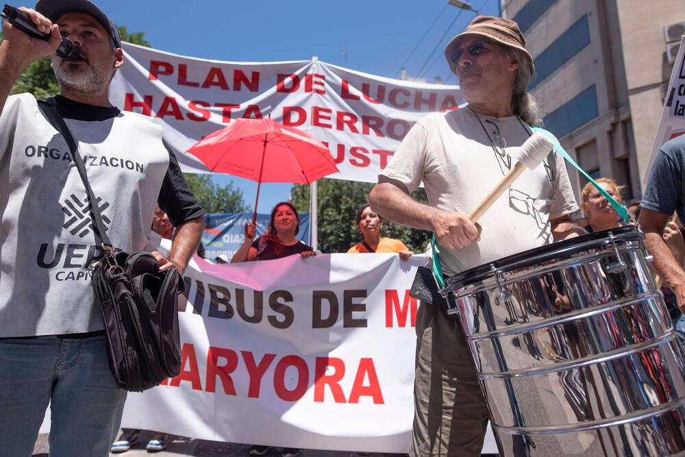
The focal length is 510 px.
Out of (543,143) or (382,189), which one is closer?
(543,143)

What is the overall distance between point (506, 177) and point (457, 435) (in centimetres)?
97

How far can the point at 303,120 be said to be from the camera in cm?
533

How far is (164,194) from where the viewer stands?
195 cm

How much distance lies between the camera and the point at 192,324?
3.84m

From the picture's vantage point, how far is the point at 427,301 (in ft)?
6.36

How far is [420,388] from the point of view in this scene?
1.93 meters

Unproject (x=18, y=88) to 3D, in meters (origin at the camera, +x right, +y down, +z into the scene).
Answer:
(-8.21, -3.54, 12.89)

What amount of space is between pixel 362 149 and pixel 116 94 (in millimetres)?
2457

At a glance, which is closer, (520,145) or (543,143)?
(543,143)

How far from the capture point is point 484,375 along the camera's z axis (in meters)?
1.39

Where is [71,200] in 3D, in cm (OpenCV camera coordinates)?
(-84, -9, 157)

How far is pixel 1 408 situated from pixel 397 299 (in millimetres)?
2796

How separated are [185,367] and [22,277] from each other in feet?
8.25

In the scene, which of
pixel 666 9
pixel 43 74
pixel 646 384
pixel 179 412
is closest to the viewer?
pixel 646 384

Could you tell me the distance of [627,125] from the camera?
59.2 feet

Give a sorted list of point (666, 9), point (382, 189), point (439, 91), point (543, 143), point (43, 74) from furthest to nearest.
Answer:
1. point (666, 9)
2. point (43, 74)
3. point (439, 91)
4. point (382, 189)
5. point (543, 143)

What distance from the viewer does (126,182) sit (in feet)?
5.56

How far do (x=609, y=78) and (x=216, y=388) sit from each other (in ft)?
64.4

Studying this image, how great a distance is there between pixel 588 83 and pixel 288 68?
18230 millimetres

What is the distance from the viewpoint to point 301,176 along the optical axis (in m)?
5.20

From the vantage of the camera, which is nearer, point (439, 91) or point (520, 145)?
point (520, 145)

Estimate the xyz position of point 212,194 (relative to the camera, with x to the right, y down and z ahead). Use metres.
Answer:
(-9.85, -2.53, 38.34)
